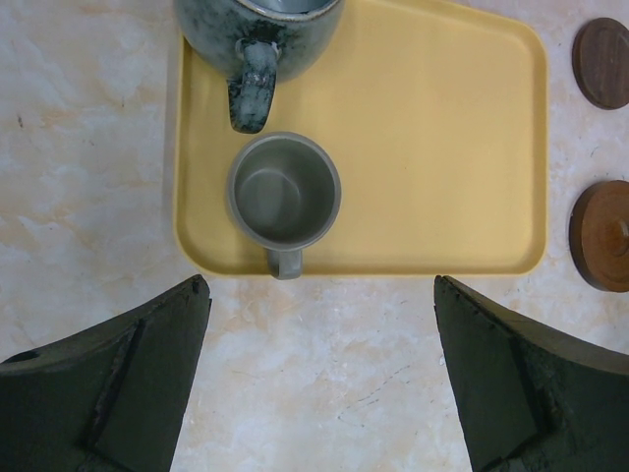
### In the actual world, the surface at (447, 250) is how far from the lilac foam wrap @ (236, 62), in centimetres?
Lilac foam wrap not visible

### Next, the distance between the surface at (605, 130) and the surface at (302, 84). Give it in centimetres.
31.8 cm

### Please report the distance between the lens and the marbled beige table @ (324, 393). Give it in centimetres.
27.8 cm

### Need depth of the yellow tray @ (442, 147) from the camera. Give it in centimetres.
31.4 cm

### The dark speckled cup @ (257, 29) and the surface at (576, 96): which one is nearer to the camera?
The dark speckled cup @ (257, 29)

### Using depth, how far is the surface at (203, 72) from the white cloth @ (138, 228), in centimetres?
White cloth not found

### How far back from the lens is the matte grey-green cup @ (285, 192), in centimetres?
26.4 cm

